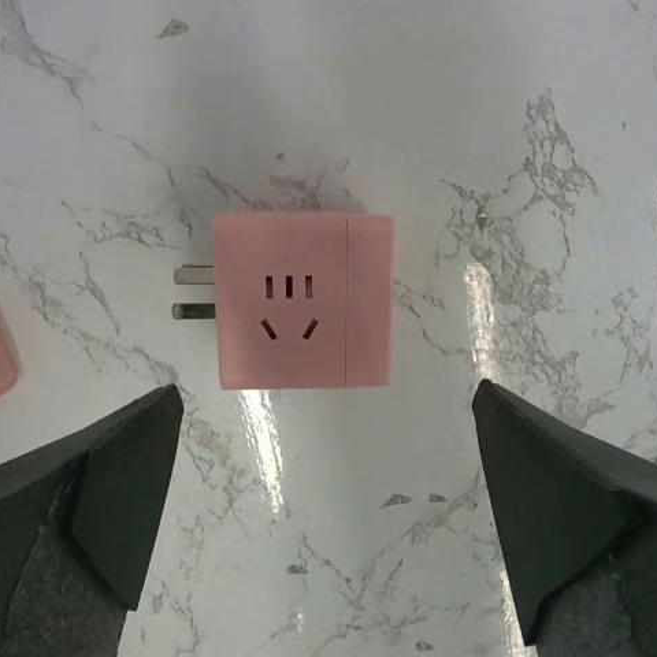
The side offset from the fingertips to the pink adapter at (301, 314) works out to 0.8 cm to the left.
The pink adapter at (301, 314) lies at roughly 17.7 cm from the camera.
